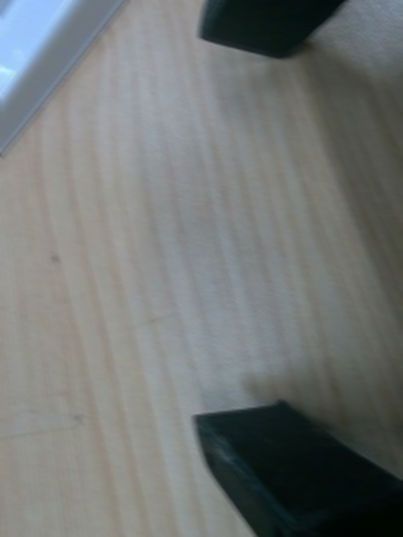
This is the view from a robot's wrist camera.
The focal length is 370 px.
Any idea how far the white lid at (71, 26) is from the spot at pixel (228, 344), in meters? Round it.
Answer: 0.11m
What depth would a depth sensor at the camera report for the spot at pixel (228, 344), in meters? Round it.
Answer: 0.10m
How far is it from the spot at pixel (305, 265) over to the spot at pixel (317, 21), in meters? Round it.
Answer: 0.05m
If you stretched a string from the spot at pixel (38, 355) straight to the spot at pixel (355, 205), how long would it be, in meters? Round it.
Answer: 0.11m
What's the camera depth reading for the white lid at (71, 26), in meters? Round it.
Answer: 0.12m
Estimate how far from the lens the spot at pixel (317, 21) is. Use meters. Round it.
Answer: 0.08m
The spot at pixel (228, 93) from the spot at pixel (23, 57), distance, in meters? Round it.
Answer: 0.07m
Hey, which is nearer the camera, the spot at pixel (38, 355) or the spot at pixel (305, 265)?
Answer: the spot at pixel (305, 265)
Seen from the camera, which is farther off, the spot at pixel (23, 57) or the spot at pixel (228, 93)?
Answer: the spot at pixel (23, 57)
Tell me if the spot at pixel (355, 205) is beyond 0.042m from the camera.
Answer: yes
